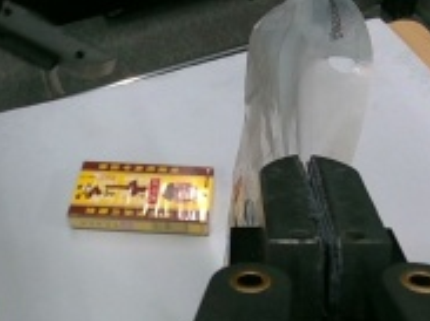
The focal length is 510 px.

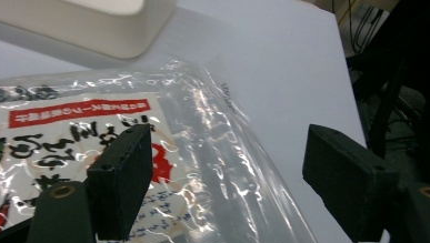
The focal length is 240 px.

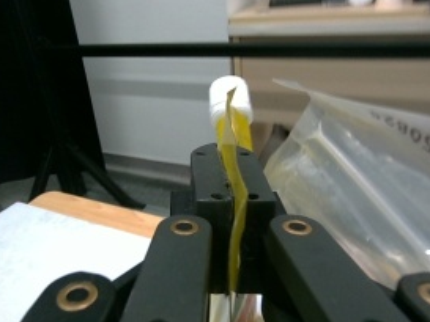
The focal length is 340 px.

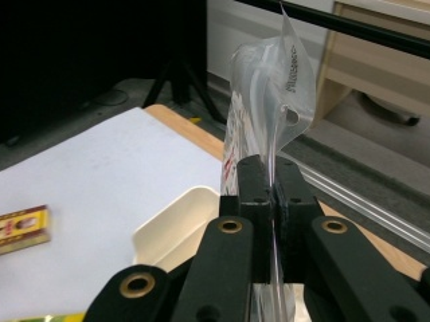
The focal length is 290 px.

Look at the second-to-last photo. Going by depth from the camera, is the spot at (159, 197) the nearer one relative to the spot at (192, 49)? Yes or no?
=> No
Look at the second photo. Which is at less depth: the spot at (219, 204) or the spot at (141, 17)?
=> The spot at (219, 204)
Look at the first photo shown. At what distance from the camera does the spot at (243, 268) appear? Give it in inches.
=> About 2.9 in
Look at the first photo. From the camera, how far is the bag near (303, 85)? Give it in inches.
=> About 5.1 in
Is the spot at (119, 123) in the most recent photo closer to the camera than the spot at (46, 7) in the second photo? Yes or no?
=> No
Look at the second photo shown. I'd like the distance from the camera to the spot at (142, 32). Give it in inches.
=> About 7.9 in
